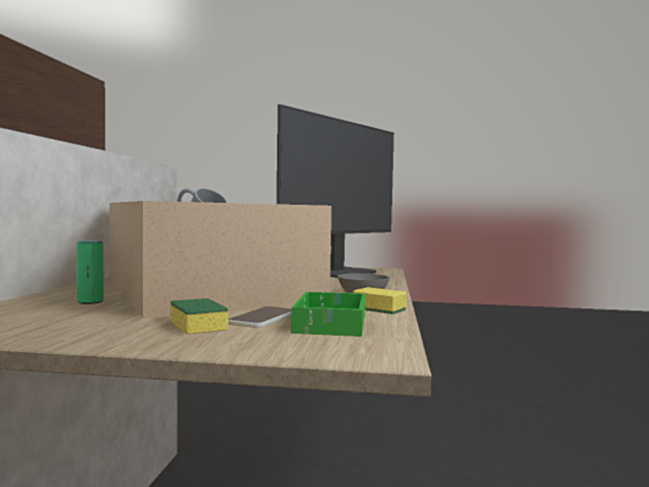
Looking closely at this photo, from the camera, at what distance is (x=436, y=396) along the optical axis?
2.75m

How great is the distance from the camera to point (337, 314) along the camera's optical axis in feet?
2.75

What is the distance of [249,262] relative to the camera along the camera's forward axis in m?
1.04

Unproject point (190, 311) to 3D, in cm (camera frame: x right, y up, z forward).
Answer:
(-22.1, -11.3, 82.7)

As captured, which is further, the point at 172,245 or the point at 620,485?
the point at 620,485

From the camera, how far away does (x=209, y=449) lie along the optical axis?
2.09 metres

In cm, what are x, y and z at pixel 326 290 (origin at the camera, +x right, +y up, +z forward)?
(0.3, -10.6, 112.9)

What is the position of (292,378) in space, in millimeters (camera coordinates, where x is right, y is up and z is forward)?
(-43, -181, 671)

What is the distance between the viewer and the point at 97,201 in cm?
144.1

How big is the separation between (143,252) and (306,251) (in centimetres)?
34.0

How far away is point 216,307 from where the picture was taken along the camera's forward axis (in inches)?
33.91

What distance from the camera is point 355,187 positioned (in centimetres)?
173.4

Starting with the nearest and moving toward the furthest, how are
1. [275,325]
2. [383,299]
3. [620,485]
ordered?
[275,325], [383,299], [620,485]

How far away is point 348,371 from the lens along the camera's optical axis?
661 millimetres

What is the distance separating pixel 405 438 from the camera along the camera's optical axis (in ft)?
7.30

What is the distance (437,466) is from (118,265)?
1.46 m

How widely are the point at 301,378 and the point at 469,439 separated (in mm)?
1833

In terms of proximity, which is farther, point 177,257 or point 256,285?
point 256,285

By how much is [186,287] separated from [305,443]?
4.671 ft

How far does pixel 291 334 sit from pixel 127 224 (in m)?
0.52

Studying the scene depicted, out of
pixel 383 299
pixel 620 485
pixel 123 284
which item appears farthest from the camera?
pixel 620 485

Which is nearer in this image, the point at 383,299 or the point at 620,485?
the point at 383,299

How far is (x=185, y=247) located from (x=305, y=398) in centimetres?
190.7
